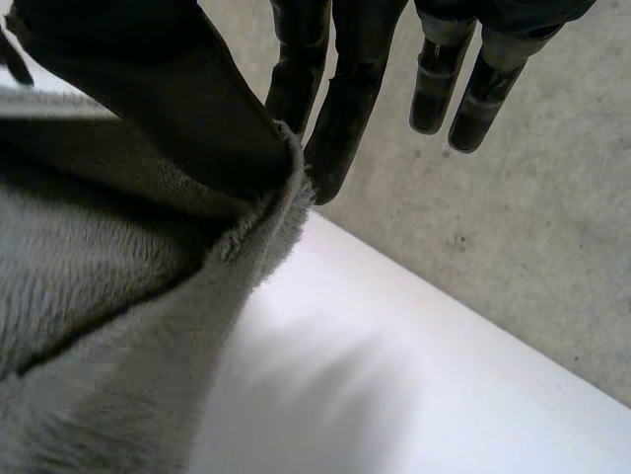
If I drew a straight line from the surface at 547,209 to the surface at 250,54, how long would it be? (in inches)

21.0 inches

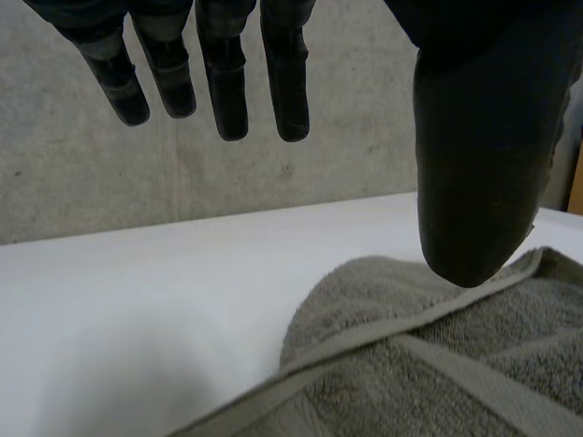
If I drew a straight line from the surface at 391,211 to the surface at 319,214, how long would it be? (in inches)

5.8 inches

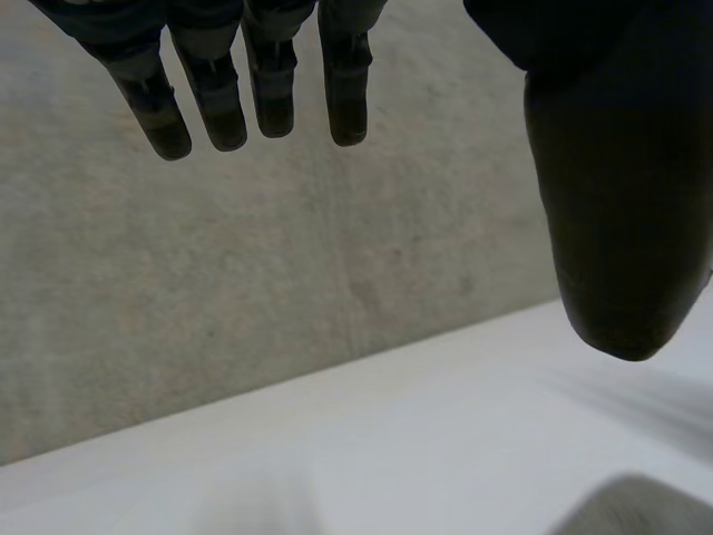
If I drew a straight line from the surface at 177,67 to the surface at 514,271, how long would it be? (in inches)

24.5 inches

